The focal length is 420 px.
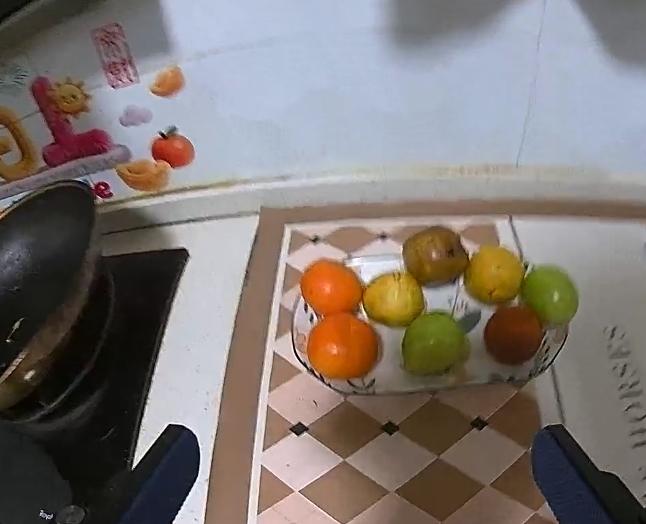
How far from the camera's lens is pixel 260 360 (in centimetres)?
41.0

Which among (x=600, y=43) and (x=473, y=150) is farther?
(x=473, y=150)

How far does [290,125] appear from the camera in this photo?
0.473 m

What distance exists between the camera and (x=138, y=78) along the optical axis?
421mm

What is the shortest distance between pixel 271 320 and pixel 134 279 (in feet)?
0.686

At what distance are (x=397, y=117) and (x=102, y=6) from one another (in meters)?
0.363

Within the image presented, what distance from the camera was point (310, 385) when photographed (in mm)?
384

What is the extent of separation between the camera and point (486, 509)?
0.280m

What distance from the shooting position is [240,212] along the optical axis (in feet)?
1.846

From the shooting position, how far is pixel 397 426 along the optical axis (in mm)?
343

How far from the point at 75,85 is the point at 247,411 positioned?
438 mm

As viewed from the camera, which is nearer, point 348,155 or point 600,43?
point 600,43

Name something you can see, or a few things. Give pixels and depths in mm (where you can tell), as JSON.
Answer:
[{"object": "clear oval glass fruit dish", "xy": [361, 382]}, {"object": "dark red fruit", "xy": [513, 333], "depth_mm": 328}, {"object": "black frying pan", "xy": [14, 294], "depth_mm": 442}, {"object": "brown pear-like fruit", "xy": [435, 255], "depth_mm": 373}, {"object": "tabletop", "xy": [218, 267], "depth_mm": 507}, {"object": "yellow fruit", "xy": [395, 297], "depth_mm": 371}]

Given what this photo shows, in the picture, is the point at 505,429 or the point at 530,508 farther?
the point at 505,429

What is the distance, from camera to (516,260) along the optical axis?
0.371 m

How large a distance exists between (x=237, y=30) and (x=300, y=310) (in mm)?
301

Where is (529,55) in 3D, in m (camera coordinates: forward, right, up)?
(0.371, 0.215, 0.232)

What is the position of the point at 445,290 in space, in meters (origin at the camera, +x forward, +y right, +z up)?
(0.424, 0.129, -0.029)
